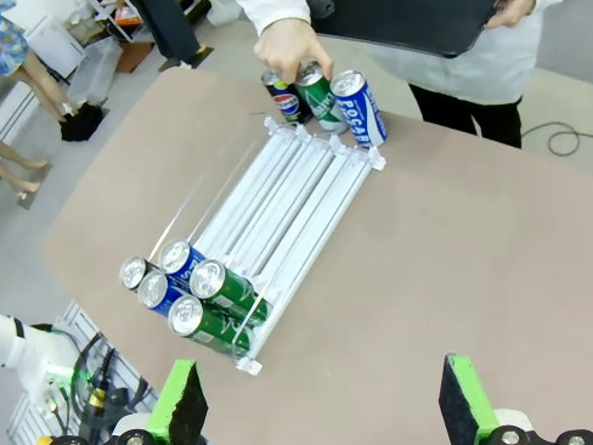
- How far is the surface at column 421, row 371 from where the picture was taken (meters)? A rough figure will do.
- 0.51 m
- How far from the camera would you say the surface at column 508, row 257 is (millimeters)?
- 531 mm
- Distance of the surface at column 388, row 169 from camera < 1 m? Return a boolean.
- True
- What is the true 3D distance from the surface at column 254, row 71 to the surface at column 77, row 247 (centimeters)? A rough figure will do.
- 172 cm
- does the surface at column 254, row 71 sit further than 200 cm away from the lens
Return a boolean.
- True
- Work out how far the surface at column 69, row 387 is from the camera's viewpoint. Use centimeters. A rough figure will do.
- 90 cm
